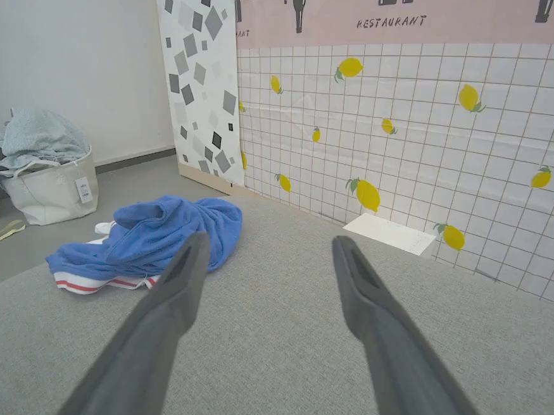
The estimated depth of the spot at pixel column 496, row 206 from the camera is 70 centimeters.
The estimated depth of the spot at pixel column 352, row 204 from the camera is 95 centimeters.
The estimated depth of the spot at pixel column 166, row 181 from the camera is 155 centimeters.
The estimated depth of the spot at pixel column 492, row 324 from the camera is 28 centimeters.
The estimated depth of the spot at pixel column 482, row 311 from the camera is 30 centimeters.
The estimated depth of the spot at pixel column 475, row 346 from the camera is 26 centimeters.
